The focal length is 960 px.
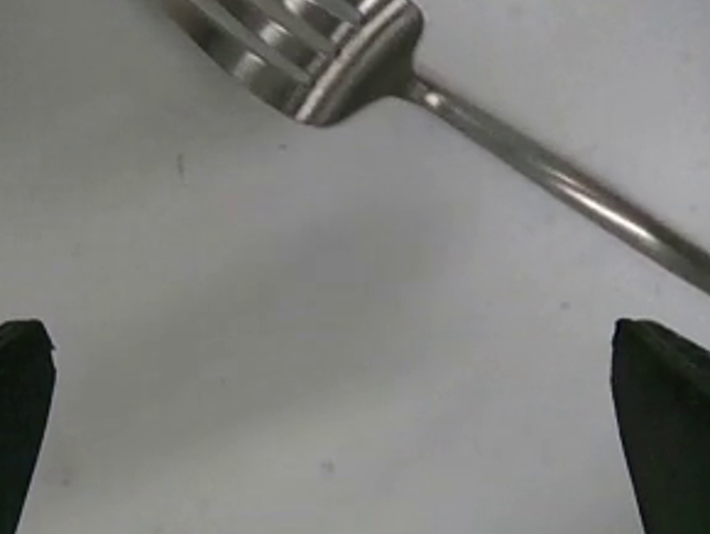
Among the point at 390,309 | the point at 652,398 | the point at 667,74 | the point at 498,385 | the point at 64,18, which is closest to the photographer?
the point at 652,398

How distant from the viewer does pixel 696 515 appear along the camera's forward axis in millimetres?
114

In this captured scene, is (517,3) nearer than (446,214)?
Yes

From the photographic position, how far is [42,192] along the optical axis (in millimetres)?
172

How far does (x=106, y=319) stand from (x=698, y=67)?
132 millimetres

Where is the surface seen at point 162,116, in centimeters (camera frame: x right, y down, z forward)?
(-3.4, -2.7, 16.9)

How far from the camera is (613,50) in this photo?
0.187m

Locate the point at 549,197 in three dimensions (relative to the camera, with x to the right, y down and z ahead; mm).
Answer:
(42, -15, 207)

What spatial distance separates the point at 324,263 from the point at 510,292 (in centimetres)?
4.8

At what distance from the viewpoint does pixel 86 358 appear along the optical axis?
0.199 meters

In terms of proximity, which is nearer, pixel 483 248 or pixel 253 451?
pixel 483 248

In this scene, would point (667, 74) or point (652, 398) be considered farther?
point (667, 74)

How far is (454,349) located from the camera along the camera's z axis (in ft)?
0.752

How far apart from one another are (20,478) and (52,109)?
0.062 metres

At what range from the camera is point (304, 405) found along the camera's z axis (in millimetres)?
227

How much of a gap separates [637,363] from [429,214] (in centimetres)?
7.2

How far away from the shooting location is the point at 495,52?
180 mm

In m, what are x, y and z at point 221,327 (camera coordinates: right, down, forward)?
(-0.028, 0.013, 0.204)

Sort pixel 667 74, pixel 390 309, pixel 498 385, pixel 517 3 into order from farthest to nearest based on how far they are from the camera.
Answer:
1. pixel 498 385
2. pixel 390 309
3. pixel 667 74
4. pixel 517 3

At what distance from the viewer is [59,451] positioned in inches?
8.42

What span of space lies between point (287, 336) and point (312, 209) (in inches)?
1.33

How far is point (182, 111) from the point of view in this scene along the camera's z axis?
0.170 metres

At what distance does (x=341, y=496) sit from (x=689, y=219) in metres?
0.112
